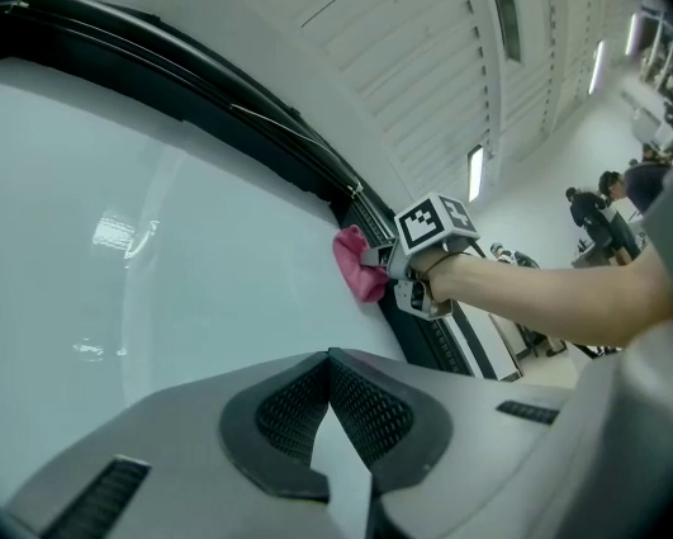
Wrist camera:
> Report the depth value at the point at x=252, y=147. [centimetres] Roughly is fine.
31 cm
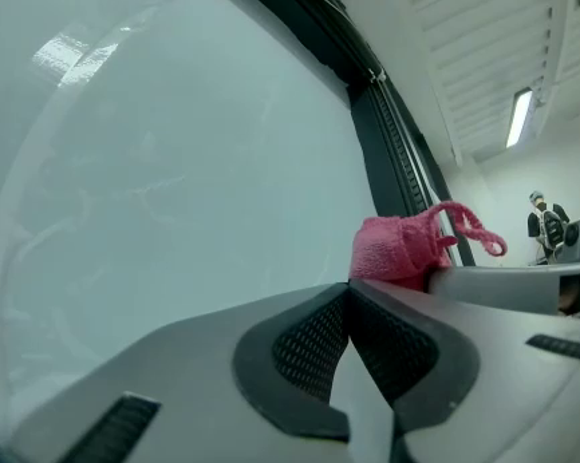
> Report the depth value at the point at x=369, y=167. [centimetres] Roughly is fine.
35 cm
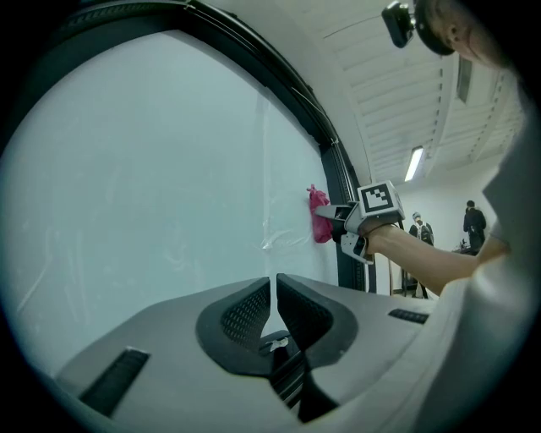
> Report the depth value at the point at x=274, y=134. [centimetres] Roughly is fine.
31 cm
